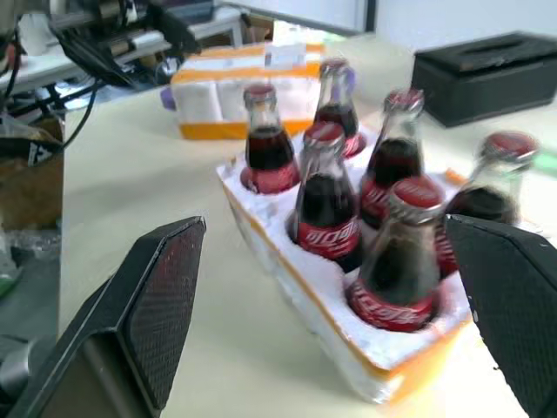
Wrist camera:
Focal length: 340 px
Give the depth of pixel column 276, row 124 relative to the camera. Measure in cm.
It's about 30.6 cm away.
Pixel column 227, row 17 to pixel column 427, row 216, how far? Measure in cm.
About 150.6 cm, straight-line.
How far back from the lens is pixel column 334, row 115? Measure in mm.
Maybe 345 mm.
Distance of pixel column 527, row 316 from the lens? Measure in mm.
66 mm or so.
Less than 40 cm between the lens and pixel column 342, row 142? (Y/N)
Y.
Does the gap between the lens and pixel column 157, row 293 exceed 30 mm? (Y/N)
Y.
